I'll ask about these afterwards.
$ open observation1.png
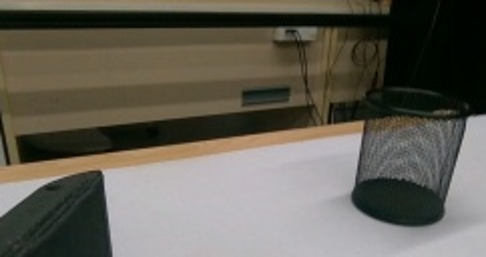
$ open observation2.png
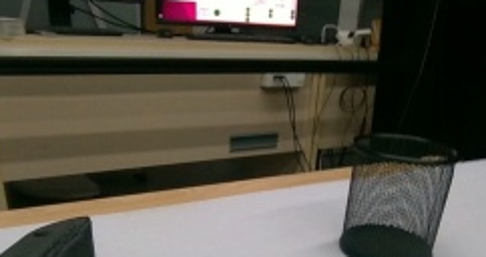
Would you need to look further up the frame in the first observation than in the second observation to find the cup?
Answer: yes
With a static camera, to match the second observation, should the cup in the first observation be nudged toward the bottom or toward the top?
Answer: toward the bottom
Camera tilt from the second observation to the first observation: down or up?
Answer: down
